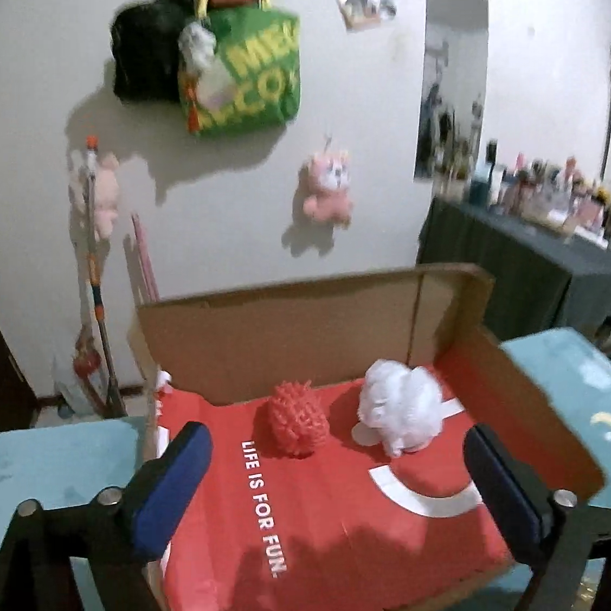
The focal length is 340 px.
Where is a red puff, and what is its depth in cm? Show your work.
Pixel: (297, 419)
Edges: (271, 429), (321, 407)
Size in pixels = sqrt((321 - 271)^2 + (429 - 407)^2) = 55 px
True size: about 4.7 cm
Distance from the camera = focal length * true size / size in pixels = 340 * 4.7 / 55 = 29.1 cm
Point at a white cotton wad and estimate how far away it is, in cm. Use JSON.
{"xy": [399, 400], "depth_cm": 28.3}
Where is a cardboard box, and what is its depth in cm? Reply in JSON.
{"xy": [237, 603], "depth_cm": 17.8}
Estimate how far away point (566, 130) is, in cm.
110.9
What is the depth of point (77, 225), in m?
0.805
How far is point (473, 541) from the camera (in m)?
0.227
